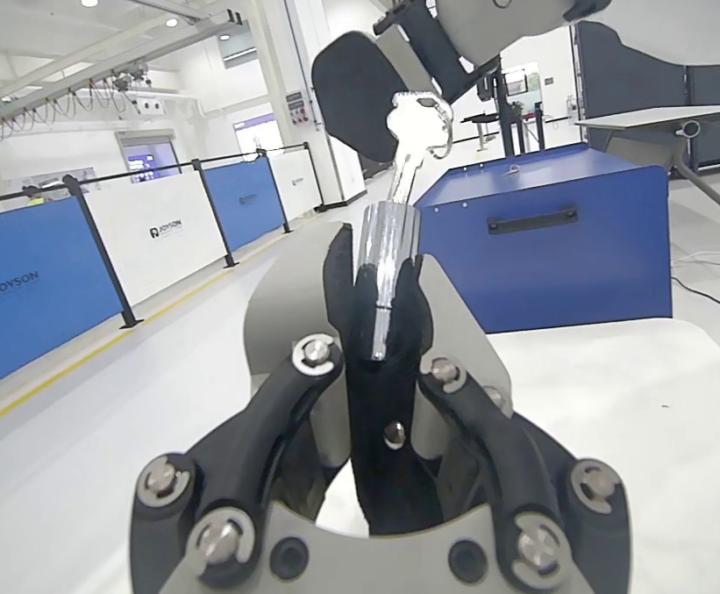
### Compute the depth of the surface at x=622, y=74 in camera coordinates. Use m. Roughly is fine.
3.3 m

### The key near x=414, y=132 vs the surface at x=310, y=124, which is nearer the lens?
the key near x=414, y=132

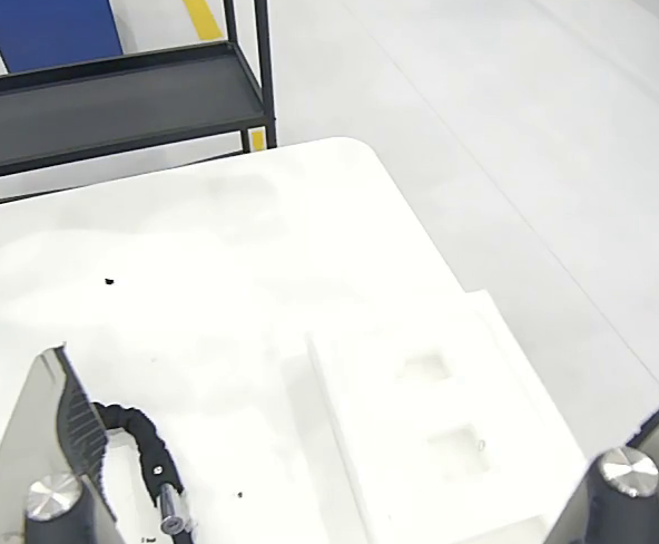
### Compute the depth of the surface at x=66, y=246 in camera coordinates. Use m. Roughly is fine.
0.7 m

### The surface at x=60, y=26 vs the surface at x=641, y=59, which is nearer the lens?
the surface at x=60, y=26

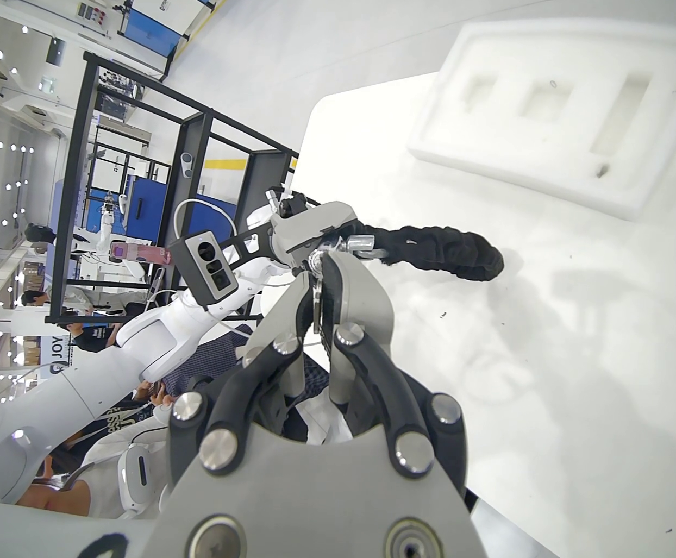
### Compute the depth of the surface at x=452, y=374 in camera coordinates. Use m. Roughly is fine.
0.4 m

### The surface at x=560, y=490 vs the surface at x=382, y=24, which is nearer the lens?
the surface at x=560, y=490

